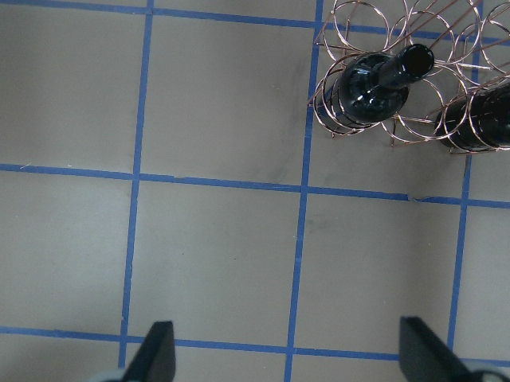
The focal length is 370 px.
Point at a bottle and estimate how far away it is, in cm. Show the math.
Location: (369, 91)
Edge pixels: (351, 62), (400, 107)
Span in pixels = sqrt((400 - 351)^2 + (107 - 62)^2) = 67 px
Real span ≈ 6.7 cm
Distance = focal length * real span / span in pixels = 370 * 6.7 / 67 = 37.0 cm
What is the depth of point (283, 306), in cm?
53.8
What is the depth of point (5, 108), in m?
0.525
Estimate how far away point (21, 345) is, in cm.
53.4
